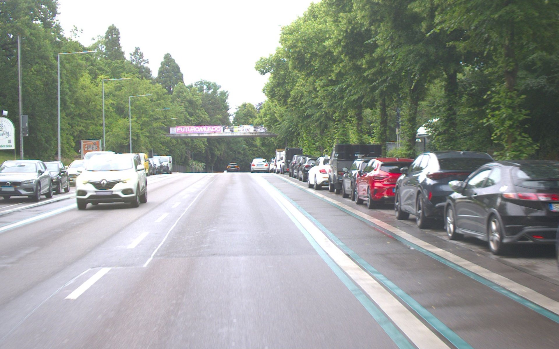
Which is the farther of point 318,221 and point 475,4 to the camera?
point 475,4

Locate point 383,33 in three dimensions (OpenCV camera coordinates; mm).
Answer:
(4195, -5441, 39658)

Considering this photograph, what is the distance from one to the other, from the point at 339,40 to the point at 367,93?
15.2 meters

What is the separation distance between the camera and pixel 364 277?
40.7 ft

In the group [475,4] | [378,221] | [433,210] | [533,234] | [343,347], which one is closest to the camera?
[343,347]

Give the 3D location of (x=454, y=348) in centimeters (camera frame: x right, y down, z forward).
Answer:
(140, 140, 790)

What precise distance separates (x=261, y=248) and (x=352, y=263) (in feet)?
8.32

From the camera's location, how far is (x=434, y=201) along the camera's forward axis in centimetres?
1973

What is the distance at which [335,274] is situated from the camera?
12.8m

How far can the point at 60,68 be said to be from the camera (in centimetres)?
7536

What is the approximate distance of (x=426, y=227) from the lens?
2024 centimetres

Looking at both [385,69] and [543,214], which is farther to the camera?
[385,69]

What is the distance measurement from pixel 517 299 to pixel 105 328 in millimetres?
4402

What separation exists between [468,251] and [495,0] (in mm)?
11477

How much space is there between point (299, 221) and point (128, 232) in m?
4.23

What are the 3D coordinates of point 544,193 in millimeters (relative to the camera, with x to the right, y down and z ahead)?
(3868, 331, 14481)

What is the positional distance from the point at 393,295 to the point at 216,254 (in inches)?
205

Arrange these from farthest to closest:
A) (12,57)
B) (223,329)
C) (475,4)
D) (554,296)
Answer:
(12,57), (475,4), (554,296), (223,329)

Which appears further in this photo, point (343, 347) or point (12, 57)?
point (12, 57)

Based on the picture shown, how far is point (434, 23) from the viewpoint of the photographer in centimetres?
3142

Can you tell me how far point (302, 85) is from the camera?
79.8 m

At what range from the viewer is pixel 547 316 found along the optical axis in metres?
9.37

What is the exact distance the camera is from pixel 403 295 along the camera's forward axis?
1091 centimetres
